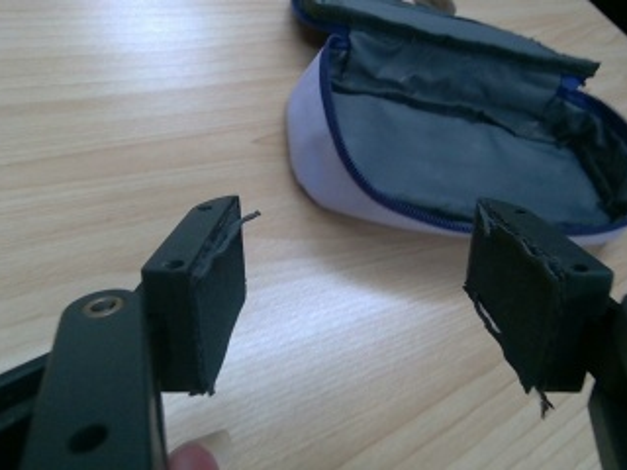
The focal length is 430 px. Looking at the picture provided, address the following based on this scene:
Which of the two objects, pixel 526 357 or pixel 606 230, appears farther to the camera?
pixel 606 230

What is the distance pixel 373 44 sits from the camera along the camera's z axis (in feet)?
0.867

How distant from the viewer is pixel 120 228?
18.8 centimetres

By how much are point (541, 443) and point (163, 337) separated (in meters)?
0.184

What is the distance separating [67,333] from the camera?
0.067 meters

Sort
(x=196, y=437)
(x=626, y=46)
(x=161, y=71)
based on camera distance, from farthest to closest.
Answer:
(x=626, y=46), (x=161, y=71), (x=196, y=437)

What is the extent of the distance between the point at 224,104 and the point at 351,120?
7.3 centimetres

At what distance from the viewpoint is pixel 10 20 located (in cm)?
23.4

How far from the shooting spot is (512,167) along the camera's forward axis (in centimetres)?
27.0

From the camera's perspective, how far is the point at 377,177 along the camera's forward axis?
0.742 feet

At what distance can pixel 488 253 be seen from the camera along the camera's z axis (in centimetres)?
9.8

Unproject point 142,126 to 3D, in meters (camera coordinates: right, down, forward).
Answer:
(-0.087, -0.055, 0.220)

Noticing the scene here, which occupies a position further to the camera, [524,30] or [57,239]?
[524,30]

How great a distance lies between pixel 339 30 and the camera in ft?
0.863

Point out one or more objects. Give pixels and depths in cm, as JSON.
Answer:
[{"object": "white outer shell", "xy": [326, 171], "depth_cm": 20.0}]

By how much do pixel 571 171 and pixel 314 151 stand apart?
0.192 meters

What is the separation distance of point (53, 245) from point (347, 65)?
19.0cm

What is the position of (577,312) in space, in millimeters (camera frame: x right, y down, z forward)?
(47, 14, 73)
